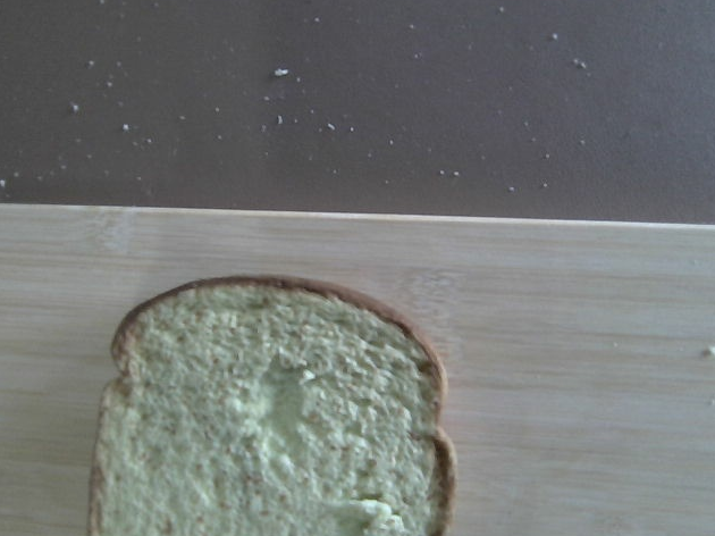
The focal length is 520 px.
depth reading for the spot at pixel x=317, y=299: 0.151 metres
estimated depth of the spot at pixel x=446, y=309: 0.167 metres
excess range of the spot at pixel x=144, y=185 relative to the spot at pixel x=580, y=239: 0.035 metres
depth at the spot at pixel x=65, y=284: 0.177 metres
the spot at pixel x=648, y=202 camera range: 0.181 metres
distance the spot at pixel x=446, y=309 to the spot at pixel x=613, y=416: 0.061 metres
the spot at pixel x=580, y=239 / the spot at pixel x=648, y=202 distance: 0.038 metres
